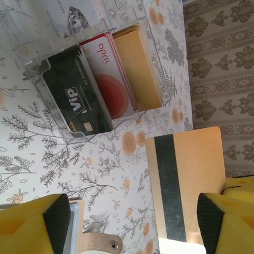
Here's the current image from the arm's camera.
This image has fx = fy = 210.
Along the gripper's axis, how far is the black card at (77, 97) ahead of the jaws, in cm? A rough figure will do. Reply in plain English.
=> The axial distance from the jaws to the black card at (77, 97) is 14 centimetres.
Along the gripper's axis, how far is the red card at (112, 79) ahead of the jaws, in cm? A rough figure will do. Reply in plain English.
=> The axial distance from the jaws to the red card at (112, 79) is 15 centimetres.
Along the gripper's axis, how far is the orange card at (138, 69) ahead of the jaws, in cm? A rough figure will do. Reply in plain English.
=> The axial distance from the jaws to the orange card at (138, 69) is 16 centimetres.
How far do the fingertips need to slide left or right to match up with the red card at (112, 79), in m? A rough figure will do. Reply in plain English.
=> The left/right displacement of the red card at (112, 79) relative to the tool tip is 0.02 metres left.
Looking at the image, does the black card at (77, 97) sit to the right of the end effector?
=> No
